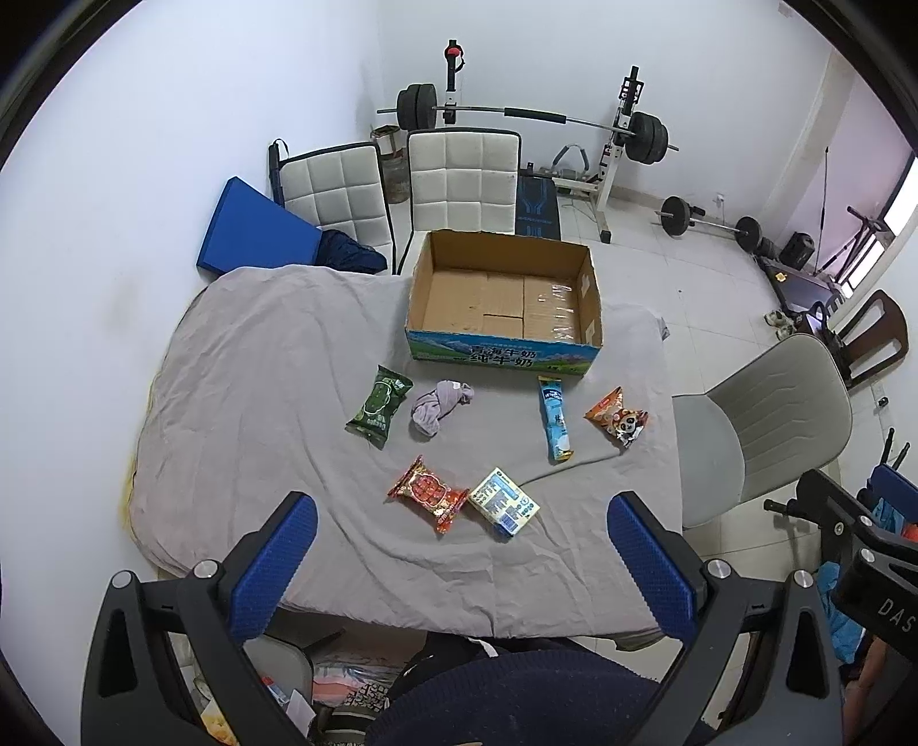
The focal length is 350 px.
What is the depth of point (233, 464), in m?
0.53
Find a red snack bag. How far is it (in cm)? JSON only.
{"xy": [422, 485], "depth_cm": 51.8}
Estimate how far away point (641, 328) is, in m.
0.68
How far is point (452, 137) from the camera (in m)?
0.94
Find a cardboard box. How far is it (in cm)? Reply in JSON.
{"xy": [492, 299], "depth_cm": 69.2}
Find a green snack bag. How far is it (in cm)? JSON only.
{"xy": [390, 387], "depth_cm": 57.7}
